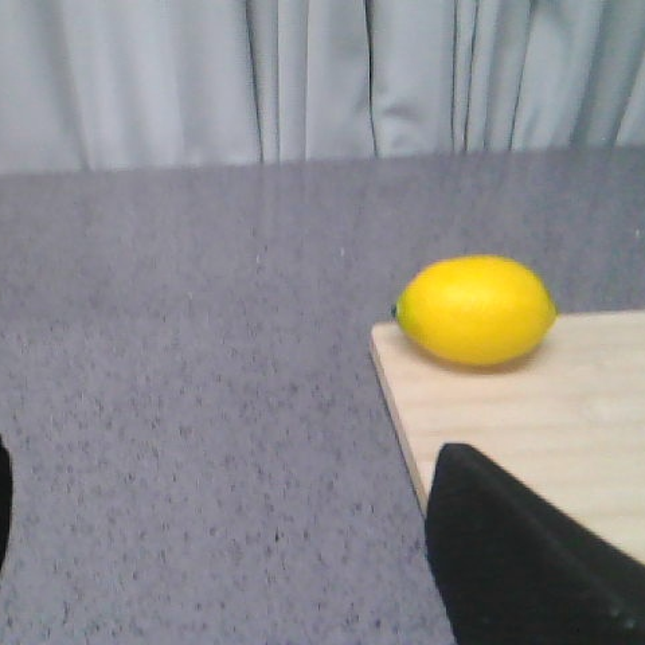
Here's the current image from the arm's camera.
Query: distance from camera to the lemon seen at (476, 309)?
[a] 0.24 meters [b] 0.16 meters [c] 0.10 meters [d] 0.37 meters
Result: d
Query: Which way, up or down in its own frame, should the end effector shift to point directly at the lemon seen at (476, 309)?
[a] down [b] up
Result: a
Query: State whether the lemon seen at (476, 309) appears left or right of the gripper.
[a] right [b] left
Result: a
